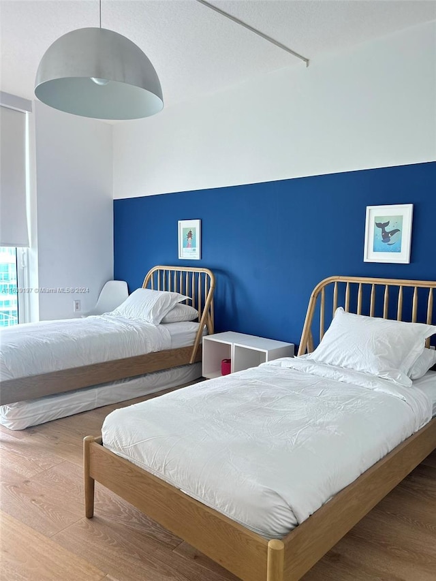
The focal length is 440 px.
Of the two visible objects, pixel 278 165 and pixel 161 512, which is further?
pixel 278 165

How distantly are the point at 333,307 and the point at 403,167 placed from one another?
107 centimetres

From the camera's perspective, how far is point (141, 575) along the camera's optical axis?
66.1 inches

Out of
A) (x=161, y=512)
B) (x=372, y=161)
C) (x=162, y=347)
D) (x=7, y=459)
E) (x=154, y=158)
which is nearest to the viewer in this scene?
(x=161, y=512)

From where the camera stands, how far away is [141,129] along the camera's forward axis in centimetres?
475

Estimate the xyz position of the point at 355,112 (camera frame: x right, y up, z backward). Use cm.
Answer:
(97, 126, -313)

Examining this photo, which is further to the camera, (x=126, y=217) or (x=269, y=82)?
(x=126, y=217)

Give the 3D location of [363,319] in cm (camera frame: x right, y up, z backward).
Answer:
(91, -18, -279)

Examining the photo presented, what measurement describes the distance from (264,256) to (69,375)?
1.80 m

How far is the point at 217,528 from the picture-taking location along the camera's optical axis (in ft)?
4.83

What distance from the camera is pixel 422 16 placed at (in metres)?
2.70

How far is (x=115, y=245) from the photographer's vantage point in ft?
17.1

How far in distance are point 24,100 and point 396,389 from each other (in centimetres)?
414

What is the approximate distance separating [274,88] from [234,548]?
330 centimetres

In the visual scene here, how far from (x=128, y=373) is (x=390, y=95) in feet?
9.04

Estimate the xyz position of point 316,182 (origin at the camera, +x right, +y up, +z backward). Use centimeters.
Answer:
(75, 82, -337)

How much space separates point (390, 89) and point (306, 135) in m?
0.67

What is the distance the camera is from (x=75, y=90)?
212 cm

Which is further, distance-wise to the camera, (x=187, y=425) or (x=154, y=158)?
(x=154, y=158)

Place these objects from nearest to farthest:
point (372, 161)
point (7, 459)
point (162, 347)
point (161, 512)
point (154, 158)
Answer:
point (161, 512) < point (7, 459) < point (372, 161) < point (162, 347) < point (154, 158)

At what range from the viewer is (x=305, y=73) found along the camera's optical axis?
133 inches

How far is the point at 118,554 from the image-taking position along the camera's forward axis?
1.79m

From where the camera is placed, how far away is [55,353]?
10.2 ft
